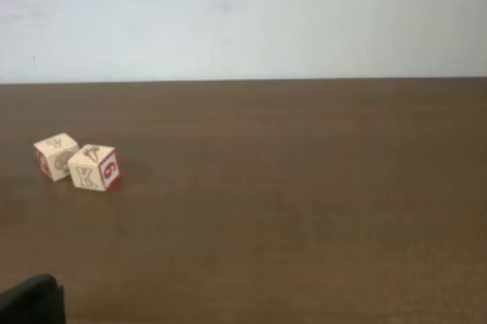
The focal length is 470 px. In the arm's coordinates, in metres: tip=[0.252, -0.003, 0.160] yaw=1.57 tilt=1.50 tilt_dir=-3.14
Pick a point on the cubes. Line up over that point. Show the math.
Cubes: at (95, 169)
Going straight down, the gripper lands: below the picture
Offset right in the picture ≈ -0.174 m
Offset up in the picture ≈ 0.272 m
Picture right, in the arm's axes = (cos(yaw), sin(yaw)) = (cos(1.57), sin(1.57)) = (0.001, 1.000)
Picture up, in the arm's axes = (-sin(yaw), cos(yaw)) = (-1.000, 0.001)
Move = offset right × picture right + offset up × picture up = -0.174 × (0.001, 1.000) + 0.272 × (-1.000, 0.001) = (-0.272, -0.174) m
New position = tip + move = (0.252, -0.003) + (-0.272, -0.174) = (-0.020, -0.177) m
Length of the move = √((-0.272)² + (-0.174)²) = 0.323 m
Lined up before the move (within 0.02 m)? 0.323 ≥ 0.02, so no
